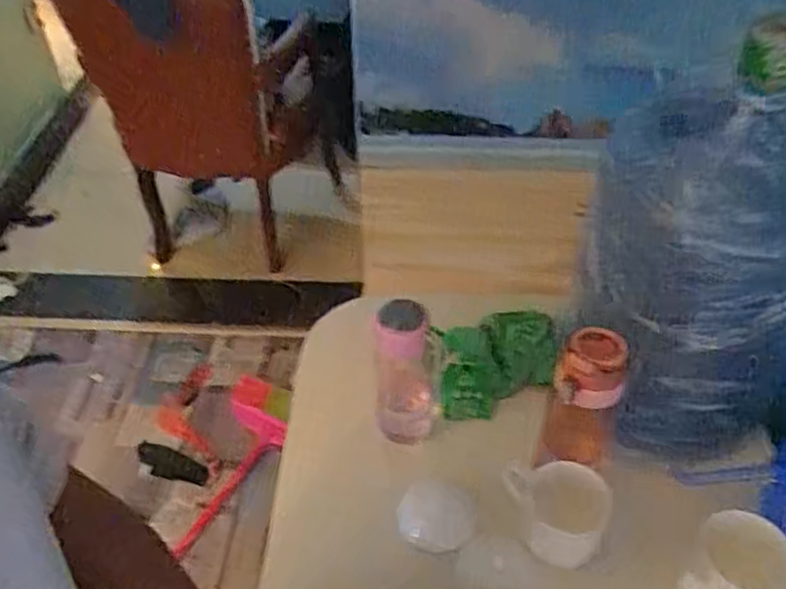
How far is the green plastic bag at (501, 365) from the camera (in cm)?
93.7
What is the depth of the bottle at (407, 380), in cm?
80.0
